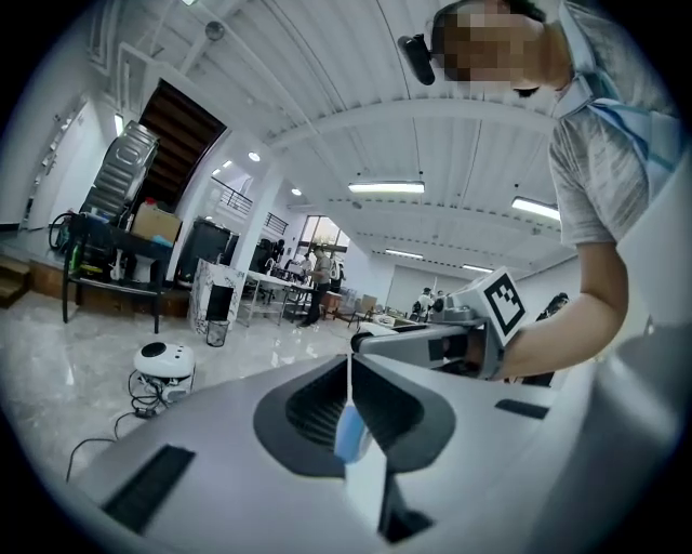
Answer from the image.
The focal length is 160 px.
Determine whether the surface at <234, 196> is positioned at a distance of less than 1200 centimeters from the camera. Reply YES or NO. YES
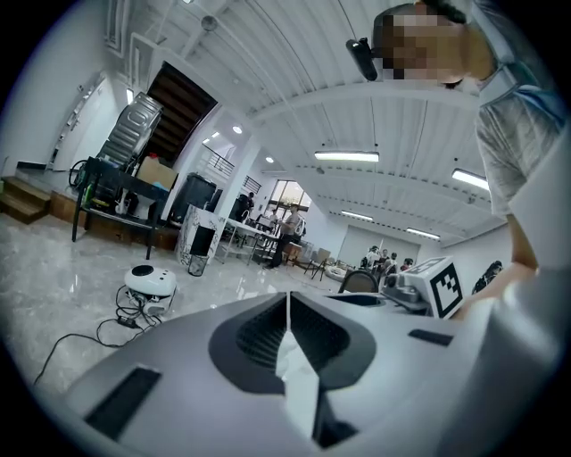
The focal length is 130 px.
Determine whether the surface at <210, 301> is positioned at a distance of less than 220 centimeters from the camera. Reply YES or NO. YES
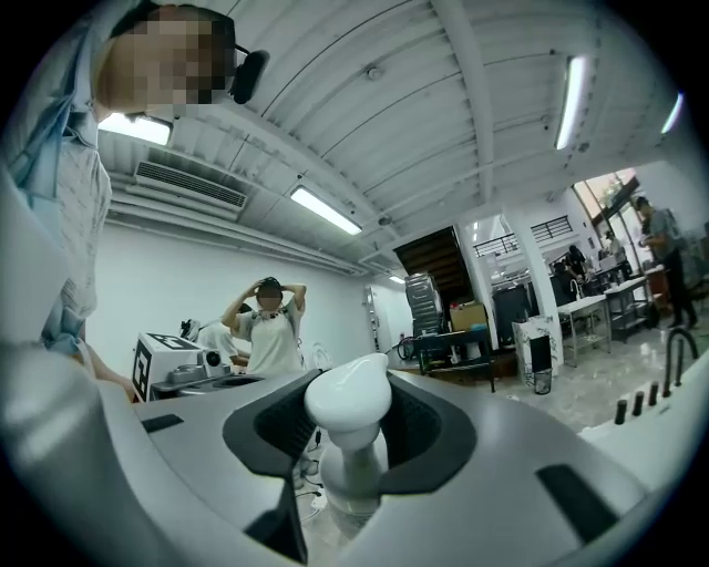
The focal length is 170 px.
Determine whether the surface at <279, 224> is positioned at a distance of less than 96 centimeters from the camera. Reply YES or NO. NO
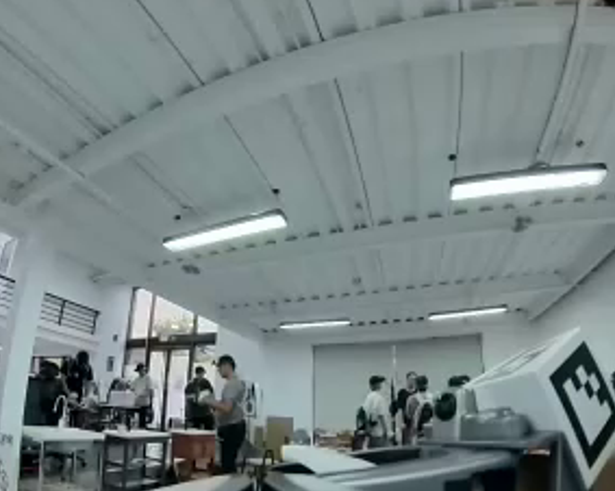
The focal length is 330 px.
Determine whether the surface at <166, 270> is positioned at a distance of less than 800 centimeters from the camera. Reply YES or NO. YES
